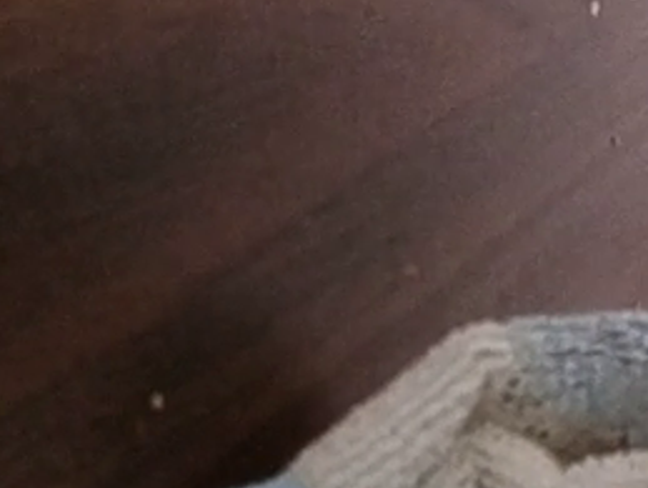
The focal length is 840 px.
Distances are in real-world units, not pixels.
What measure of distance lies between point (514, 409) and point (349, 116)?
40mm

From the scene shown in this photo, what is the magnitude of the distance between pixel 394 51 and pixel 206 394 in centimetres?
5.1

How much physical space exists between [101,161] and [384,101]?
0.042 m

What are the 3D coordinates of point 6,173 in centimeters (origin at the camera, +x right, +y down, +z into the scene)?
(-2.7, -0.6, 6.8)

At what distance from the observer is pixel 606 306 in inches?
6.10

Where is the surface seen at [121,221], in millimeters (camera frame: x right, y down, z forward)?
(-19, -2, 77)

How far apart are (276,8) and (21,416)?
5.1 cm

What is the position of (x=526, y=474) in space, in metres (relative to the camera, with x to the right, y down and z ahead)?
(0.020, 0.022, 0.078)

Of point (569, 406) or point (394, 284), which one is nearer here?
point (569, 406)

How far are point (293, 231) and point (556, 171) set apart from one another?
64 mm

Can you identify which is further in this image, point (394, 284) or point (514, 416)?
point (394, 284)

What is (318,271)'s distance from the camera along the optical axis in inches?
3.77

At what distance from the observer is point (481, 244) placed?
0.121m

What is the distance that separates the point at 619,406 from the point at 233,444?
0.040 meters

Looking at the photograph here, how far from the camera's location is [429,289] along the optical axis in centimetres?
11.2

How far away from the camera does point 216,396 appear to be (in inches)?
3.32

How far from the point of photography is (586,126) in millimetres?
149

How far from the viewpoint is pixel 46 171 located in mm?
71

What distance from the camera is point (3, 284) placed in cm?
6.7

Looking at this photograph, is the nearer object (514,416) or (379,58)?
(514,416)

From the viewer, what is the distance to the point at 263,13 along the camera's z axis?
90 mm
